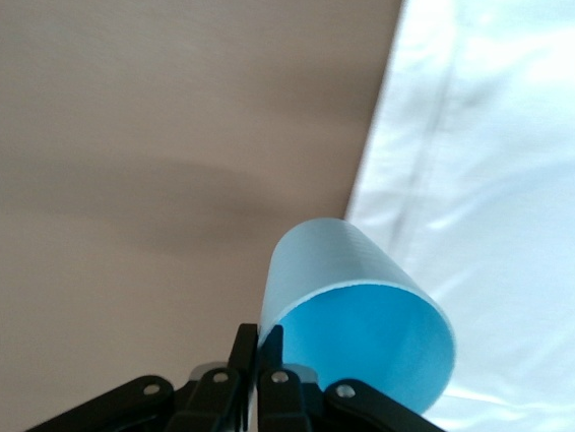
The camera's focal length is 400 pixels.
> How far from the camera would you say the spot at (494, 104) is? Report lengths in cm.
roughly 27.0 centimeters
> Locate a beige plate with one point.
not found
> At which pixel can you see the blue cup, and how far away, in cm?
(358, 312), 22.7 centimeters
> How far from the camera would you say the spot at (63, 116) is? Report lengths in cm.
roughly 27.3 centimeters
